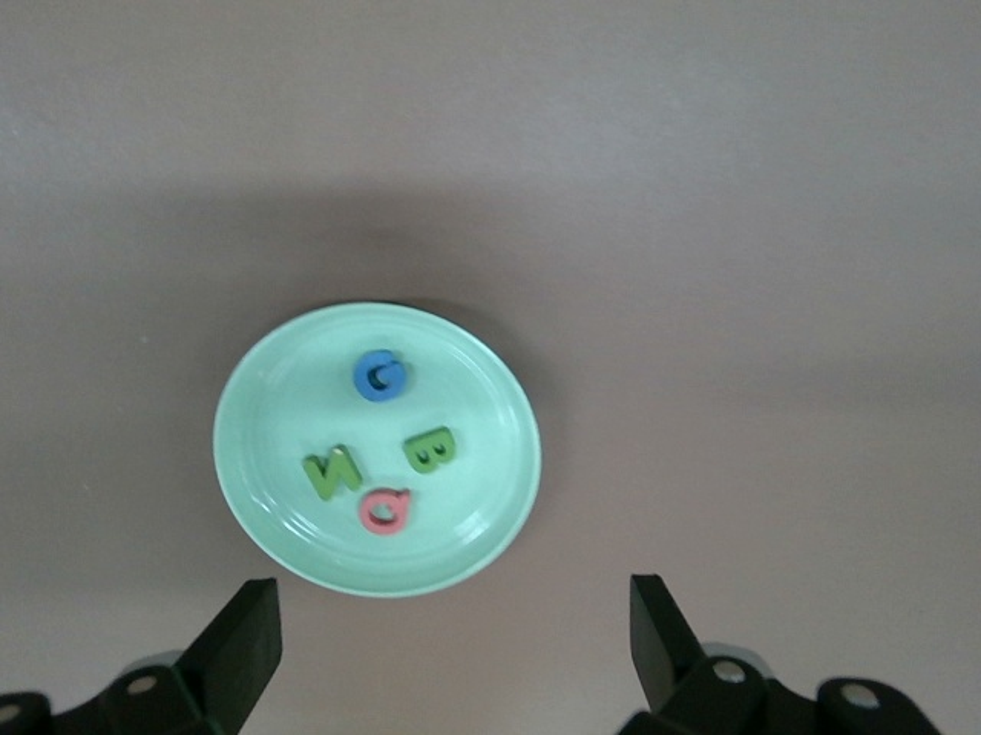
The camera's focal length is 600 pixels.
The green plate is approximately 8 inches in width.
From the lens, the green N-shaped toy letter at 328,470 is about 15 inches away.
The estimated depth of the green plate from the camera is 15 inches.
